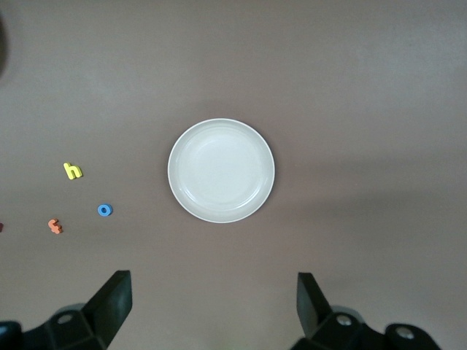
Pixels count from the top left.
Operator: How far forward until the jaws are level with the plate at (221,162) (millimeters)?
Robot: 382
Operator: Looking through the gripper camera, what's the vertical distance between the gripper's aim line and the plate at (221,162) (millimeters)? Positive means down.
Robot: -42
